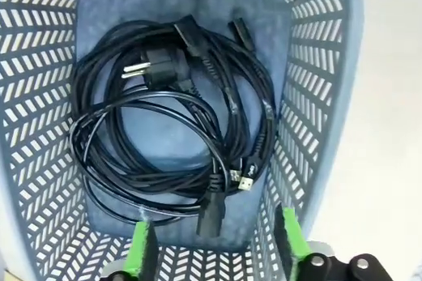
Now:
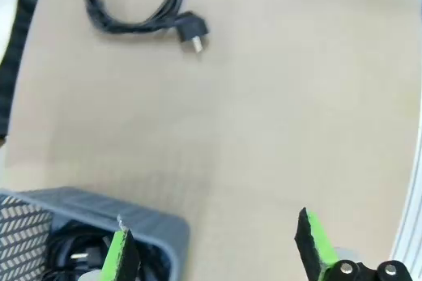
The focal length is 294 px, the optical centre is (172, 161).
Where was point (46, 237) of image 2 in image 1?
[70, 71]
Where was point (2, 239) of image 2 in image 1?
[3, 64]
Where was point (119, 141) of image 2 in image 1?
out of view
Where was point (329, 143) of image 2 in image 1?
out of view
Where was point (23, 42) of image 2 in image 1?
out of view
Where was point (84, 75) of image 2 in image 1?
out of view
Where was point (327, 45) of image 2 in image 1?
out of view
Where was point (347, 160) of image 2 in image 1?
out of view
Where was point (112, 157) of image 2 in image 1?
out of view
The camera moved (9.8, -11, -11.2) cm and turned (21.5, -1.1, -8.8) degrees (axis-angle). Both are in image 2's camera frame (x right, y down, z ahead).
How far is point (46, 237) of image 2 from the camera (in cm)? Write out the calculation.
In image 1: (70, 71)
Lens distortion: too large to triangulate
Estimated depth ~ 39.7 cm
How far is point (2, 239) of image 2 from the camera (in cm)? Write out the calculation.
In image 1: (3, 64)
Lens distortion: too large to triangulate
Estimated depth ~ 30.8 cm
